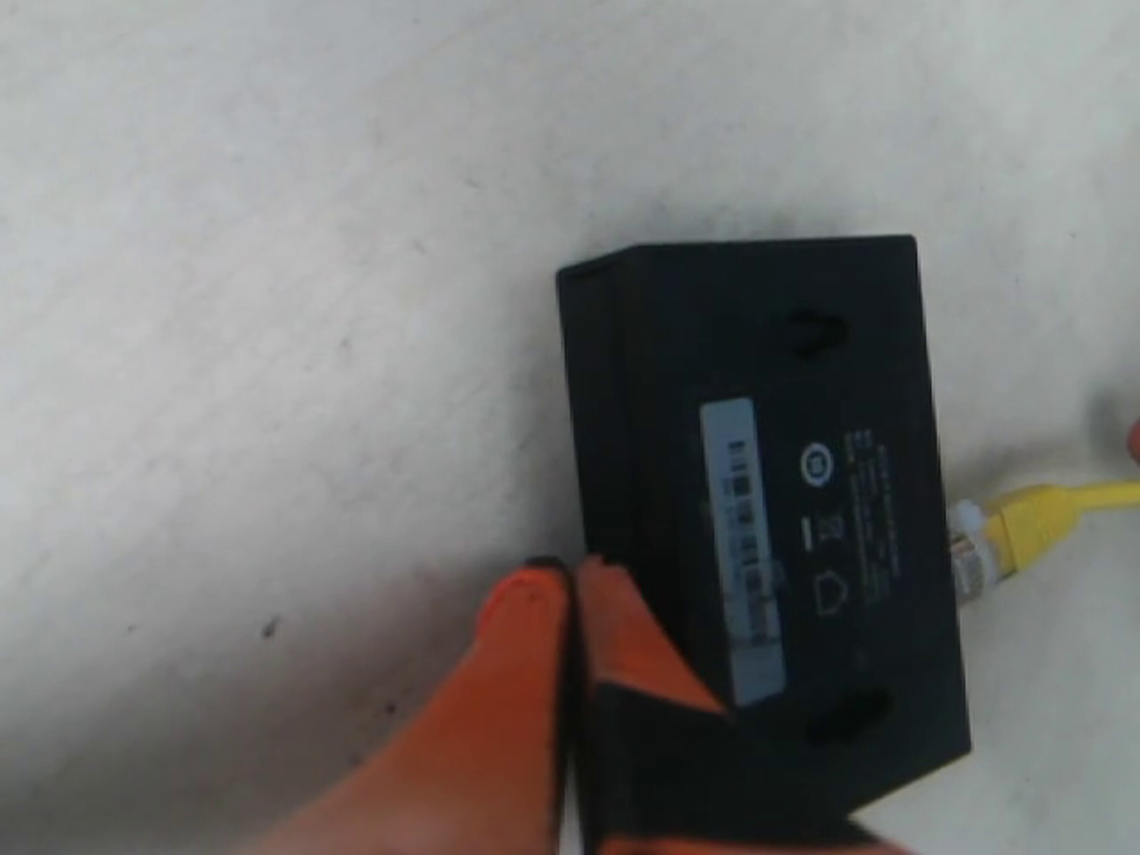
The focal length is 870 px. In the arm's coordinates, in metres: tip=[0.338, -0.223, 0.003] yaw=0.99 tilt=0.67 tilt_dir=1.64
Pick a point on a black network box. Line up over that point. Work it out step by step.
Black network box: at (768, 515)
Where the gripper would land: (532, 604)
Gap right in the image ≈ 0.023 m
Gap up in the image ≈ 0.015 m
Image right, in the arm's axes = (cos(yaw), sin(yaw)) = (cos(0.99), sin(0.99)) = (0.549, 0.836)
Image up, in the arm's axes = (-sin(yaw), cos(yaw)) = (-0.836, 0.549)
Move = gap right * image right + gap up * image up = 0.023 * (0.549, 0.836) + 0.015 * (-0.836, 0.549) = (0.000, 0.027) m
Target = tip + move = (0.338, -0.223) + (0.000, 0.027) = (0.338, -0.196) m
Length of the move = sqrt(0.000^2 + 0.027^2) = 0.027 m
Lined up already (within 0.02 m)? 0.027 >= 0.02, so no
